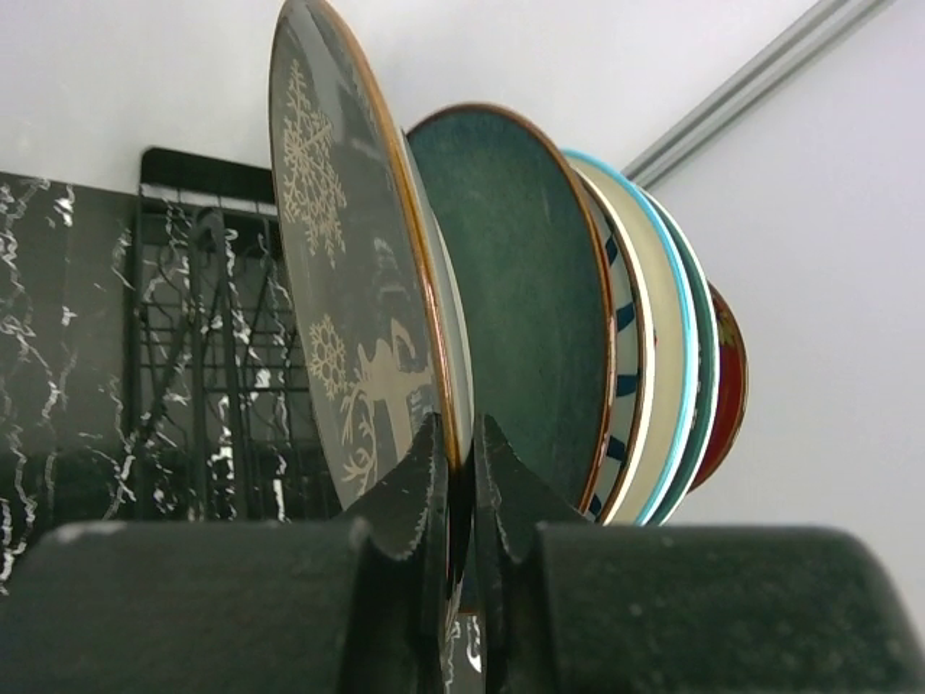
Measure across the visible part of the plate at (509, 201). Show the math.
Real span ≈ 14.9 cm
Edge pixels: (483, 104), (584, 509)
Span in pixels = √((584 - 483)² + (509 - 104)²) = 417 px
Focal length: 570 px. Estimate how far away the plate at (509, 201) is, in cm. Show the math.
Distance from the camera = focal length · real span / span in pixels = 570 · 14.9 / 417 = 20.4 cm
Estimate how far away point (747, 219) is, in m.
0.554
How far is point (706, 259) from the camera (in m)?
0.588
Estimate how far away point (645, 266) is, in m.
0.204
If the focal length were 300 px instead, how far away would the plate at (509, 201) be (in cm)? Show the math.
Distance from the camera = focal length · real span / span in pixels = 300 · 14.9 / 417 = 10.7 cm
